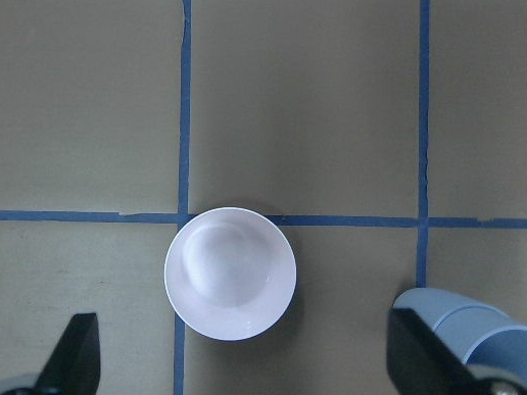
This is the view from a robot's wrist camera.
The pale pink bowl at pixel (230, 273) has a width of 12 centimeters.
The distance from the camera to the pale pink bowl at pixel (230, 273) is 47 centimeters.
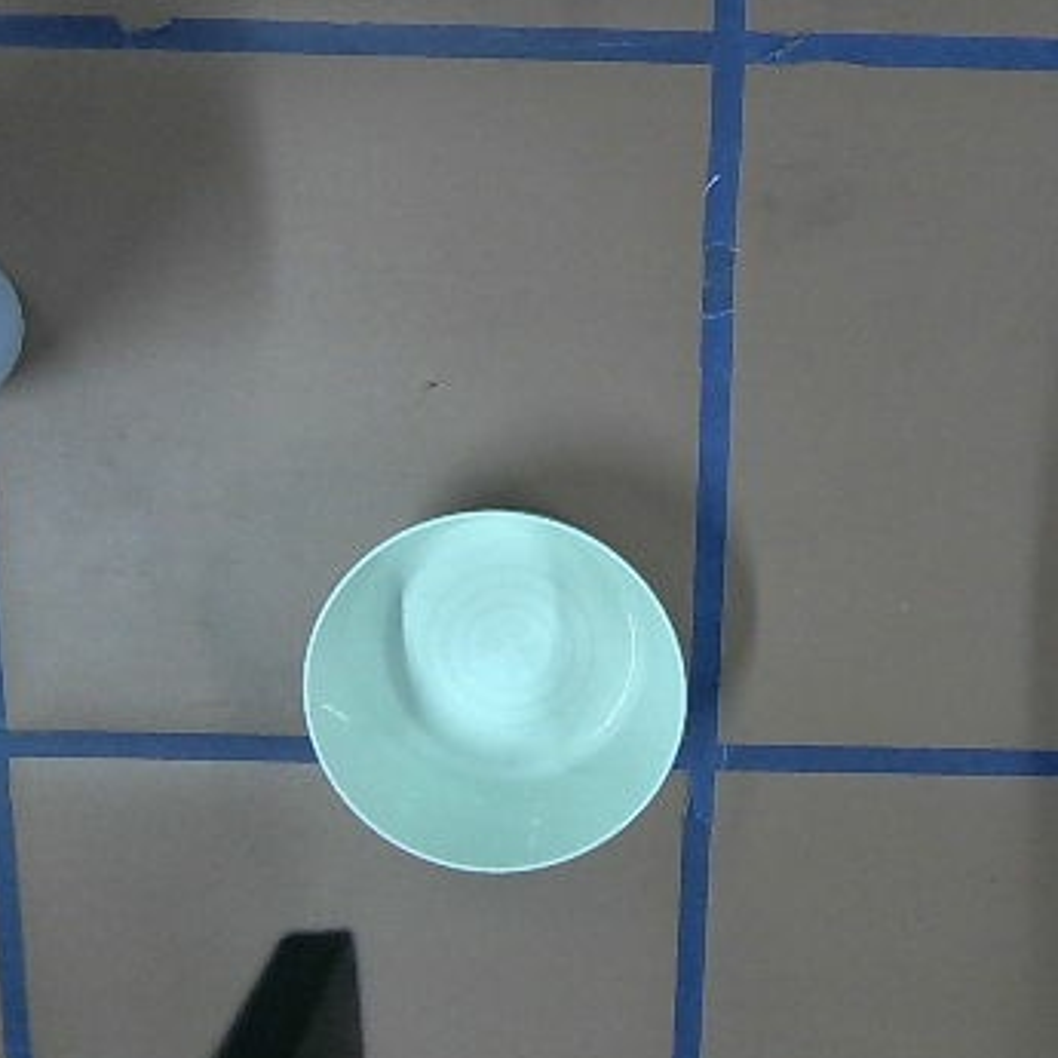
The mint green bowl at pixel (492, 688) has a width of 12 centimeters.
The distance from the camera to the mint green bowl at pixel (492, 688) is 48 centimeters.
